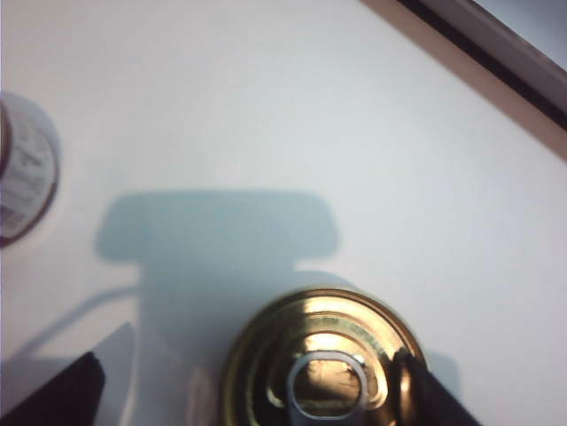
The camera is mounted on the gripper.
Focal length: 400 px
Distance (the surface at (478, 254), the surface at (197, 296)) (millimetres) = 104
the surface at (478, 254) depth (from camera) (millimetres) = 150
the surface at (297, 140) depth (from camera) (millimetres) = 157
the surface at (337, 352) vs the surface at (108, 30) farther = surface at (108, 30)
